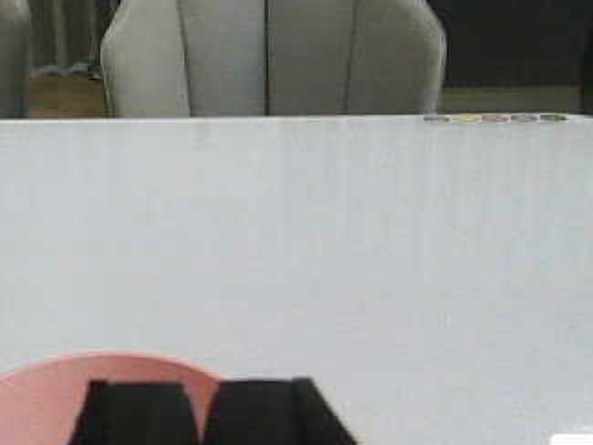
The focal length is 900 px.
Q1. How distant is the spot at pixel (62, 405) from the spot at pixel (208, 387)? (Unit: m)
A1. ~0.064 m

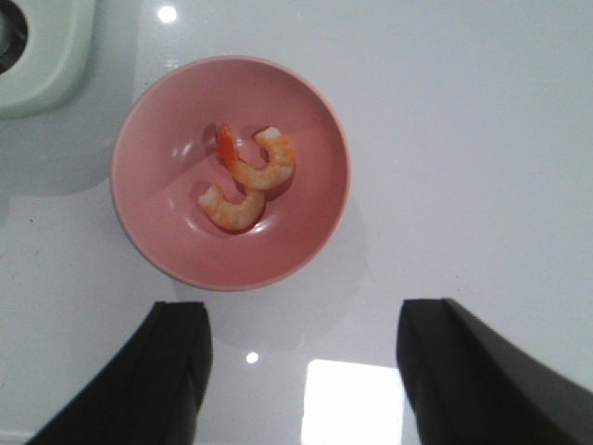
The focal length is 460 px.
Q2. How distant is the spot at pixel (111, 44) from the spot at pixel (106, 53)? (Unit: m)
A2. ~0.007 m

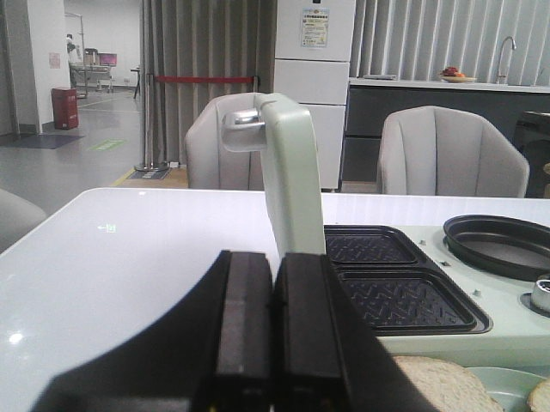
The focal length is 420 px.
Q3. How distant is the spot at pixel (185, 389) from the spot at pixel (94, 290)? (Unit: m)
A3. ~0.510 m

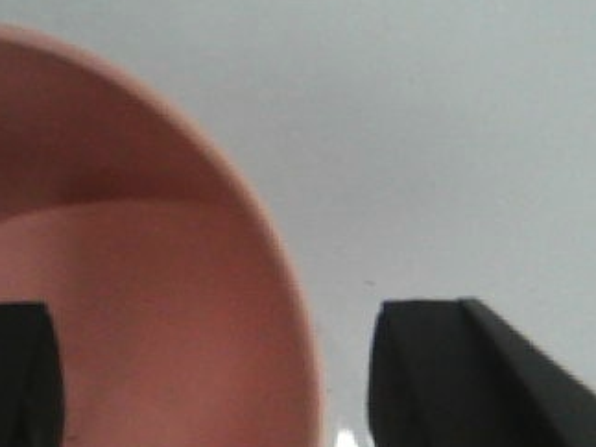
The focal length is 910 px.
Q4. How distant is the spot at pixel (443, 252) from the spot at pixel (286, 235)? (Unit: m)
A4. ~0.038 m

